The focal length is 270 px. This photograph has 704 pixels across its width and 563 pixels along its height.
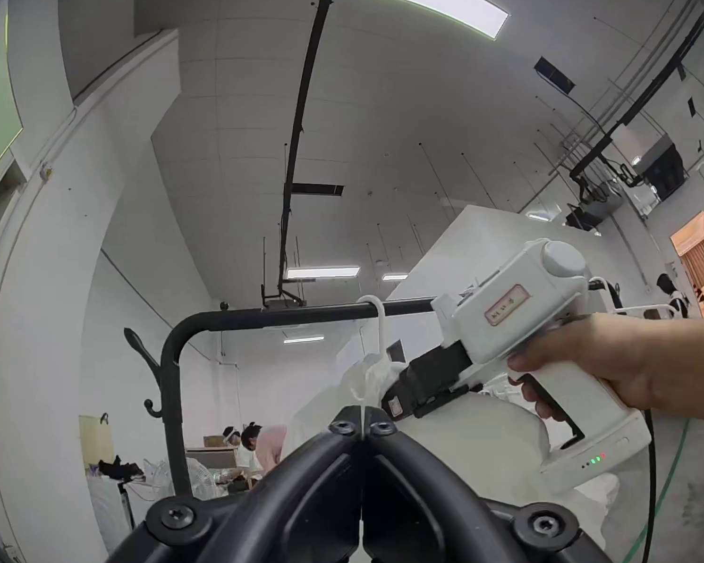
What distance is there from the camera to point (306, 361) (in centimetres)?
818.5

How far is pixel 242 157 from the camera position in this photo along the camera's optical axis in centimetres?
409.9

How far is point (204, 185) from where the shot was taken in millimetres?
4394

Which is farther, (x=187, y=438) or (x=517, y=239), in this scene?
(x=187, y=438)

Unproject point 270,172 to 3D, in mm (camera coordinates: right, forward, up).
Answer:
(-1490, 4495, 1987)

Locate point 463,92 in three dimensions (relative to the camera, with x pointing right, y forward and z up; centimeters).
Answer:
(178.9, 346.5, 314.7)

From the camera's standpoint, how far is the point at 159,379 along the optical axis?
251 mm

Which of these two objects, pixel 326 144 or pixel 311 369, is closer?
pixel 326 144

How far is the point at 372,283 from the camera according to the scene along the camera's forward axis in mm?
7921

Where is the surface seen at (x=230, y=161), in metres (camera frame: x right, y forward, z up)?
(-2.137, 4.113, 2.097)

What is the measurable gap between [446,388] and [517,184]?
21.762 ft

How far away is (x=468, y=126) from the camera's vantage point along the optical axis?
4.053 meters

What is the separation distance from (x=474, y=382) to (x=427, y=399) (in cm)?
5.0

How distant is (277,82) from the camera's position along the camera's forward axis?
3.073 metres

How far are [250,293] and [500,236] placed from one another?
23.948 ft

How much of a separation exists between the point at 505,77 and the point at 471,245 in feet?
10.699

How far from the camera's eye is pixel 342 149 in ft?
14.353

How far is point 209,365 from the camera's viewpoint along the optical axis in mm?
6816

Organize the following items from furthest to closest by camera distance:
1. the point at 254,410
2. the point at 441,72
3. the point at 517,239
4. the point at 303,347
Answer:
the point at 303,347 → the point at 254,410 → the point at 441,72 → the point at 517,239

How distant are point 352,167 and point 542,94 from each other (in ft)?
12.978

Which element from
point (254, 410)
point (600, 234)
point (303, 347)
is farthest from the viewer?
point (303, 347)

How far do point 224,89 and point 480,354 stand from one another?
4429 mm

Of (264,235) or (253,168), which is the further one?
(264,235)
